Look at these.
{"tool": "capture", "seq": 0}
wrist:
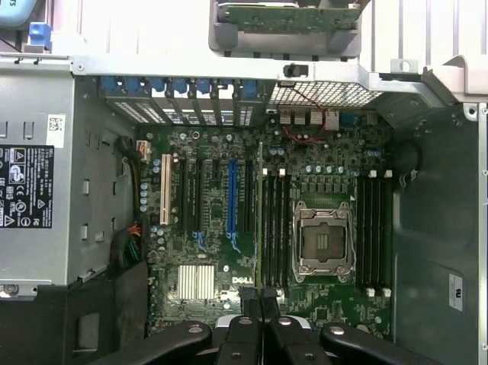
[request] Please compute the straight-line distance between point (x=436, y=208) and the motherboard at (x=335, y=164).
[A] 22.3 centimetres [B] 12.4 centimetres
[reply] [B]
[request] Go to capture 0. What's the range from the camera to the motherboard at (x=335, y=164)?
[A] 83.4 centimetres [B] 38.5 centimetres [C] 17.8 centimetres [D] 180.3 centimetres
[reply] [B]
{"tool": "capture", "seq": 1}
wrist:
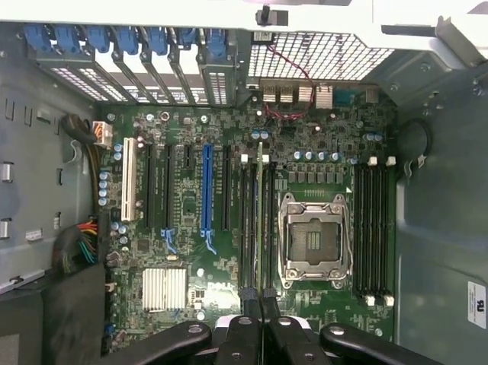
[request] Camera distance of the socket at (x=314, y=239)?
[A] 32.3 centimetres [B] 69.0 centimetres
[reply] [A]
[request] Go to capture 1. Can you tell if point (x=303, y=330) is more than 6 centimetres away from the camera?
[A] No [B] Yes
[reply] [B]
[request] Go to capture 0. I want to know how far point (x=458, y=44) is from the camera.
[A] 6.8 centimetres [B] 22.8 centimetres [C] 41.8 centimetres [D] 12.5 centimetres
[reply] [C]
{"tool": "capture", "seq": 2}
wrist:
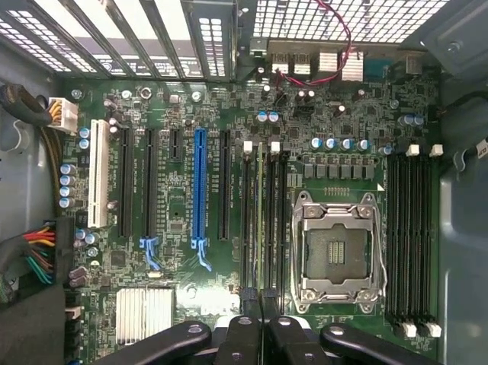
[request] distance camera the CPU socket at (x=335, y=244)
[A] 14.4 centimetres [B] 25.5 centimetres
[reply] [B]
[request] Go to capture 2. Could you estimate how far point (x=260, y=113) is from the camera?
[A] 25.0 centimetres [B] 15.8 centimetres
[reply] [A]
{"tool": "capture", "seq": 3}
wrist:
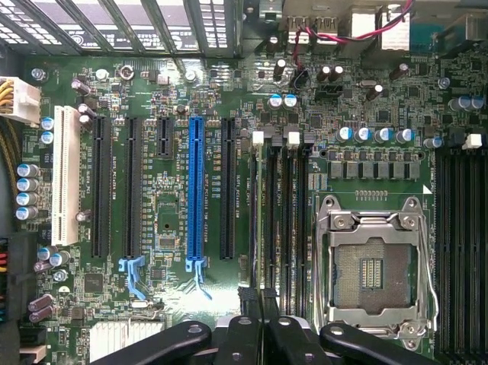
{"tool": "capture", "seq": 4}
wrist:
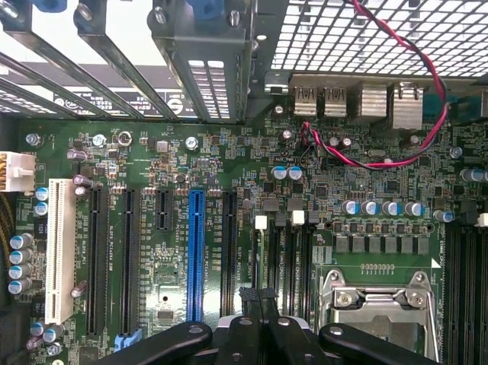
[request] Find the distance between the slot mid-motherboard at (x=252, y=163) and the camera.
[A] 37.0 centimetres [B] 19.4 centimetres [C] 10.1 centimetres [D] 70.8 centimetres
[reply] [B]
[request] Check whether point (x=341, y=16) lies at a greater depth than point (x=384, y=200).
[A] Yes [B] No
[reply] [B]
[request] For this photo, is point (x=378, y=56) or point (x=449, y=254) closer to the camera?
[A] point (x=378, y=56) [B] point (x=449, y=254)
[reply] [A]
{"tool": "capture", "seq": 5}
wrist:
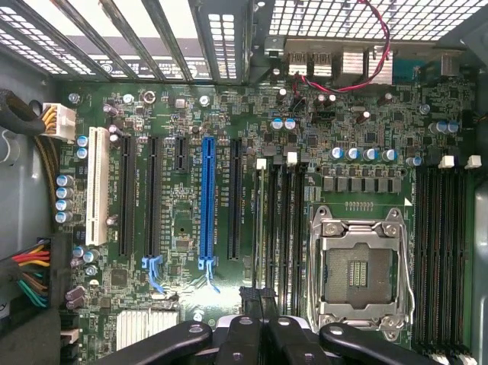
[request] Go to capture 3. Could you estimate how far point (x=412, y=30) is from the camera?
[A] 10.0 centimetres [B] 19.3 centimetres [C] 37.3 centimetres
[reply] [B]
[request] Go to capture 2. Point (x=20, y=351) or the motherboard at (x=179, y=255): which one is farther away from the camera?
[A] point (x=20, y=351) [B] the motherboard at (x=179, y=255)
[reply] [B]
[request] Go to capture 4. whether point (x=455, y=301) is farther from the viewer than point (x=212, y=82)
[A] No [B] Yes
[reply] [B]
